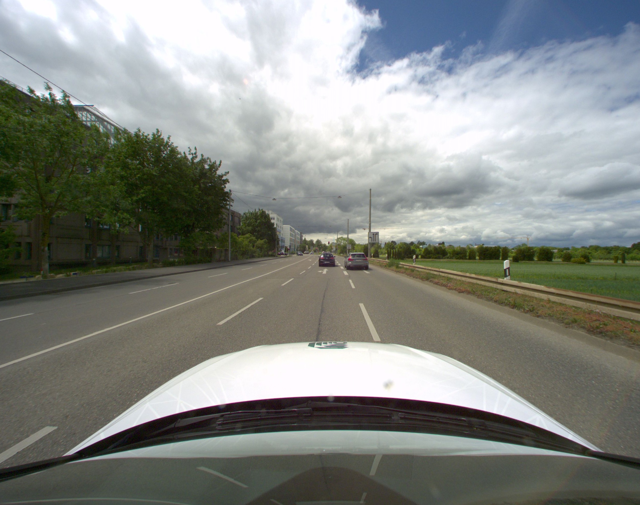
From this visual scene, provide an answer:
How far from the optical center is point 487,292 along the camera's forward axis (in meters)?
6.96

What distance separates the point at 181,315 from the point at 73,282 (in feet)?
34.4

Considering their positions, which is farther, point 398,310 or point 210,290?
point 210,290

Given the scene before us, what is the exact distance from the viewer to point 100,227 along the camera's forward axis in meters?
29.3

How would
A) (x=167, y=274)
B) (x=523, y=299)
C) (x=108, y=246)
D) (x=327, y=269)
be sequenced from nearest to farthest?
1. (x=523, y=299)
2. (x=167, y=274)
3. (x=327, y=269)
4. (x=108, y=246)

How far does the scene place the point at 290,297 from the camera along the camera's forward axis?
8.17 m

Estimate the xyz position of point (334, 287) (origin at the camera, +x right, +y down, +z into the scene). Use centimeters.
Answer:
(42, 156, 1042)

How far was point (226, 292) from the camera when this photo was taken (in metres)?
9.21

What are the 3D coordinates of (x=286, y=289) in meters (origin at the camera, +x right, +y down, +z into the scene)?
(-1.59, 1.55, 9.90)

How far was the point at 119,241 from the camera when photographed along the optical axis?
31.7 meters

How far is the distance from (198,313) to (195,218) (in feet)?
88.8

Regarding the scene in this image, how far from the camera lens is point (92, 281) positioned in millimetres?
12131

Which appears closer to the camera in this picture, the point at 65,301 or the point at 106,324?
the point at 106,324

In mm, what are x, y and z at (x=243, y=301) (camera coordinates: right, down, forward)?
(-2536, 1563, 7449)

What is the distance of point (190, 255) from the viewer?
26.3m

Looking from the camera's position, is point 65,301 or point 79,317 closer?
point 79,317

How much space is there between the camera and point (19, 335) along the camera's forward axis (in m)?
4.53

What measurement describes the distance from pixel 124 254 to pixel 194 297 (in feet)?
109

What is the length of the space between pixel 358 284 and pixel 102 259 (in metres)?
34.2

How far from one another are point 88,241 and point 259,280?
92.0ft

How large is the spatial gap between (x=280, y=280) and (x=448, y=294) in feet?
25.9

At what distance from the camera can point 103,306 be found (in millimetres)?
7131

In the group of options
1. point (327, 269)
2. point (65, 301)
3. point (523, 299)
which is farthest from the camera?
point (327, 269)
